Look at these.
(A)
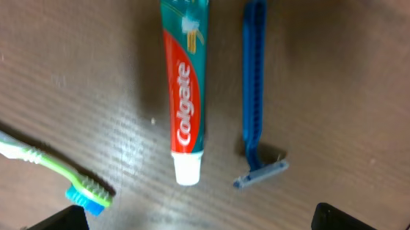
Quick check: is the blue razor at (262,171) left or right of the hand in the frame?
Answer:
right
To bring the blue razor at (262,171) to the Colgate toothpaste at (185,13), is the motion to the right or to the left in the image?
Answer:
left
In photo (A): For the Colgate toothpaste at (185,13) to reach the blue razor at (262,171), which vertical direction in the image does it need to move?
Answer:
down
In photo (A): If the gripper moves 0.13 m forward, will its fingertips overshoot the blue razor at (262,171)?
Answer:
yes
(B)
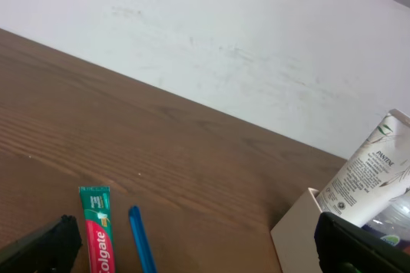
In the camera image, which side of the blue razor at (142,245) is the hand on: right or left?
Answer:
right
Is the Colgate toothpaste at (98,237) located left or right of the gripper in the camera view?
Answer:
left
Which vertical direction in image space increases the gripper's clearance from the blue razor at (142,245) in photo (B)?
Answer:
up
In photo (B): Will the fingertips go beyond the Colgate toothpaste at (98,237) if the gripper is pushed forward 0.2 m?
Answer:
yes
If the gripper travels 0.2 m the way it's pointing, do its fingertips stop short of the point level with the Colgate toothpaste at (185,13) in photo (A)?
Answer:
no
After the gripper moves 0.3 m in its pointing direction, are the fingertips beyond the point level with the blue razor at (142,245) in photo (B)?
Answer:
yes
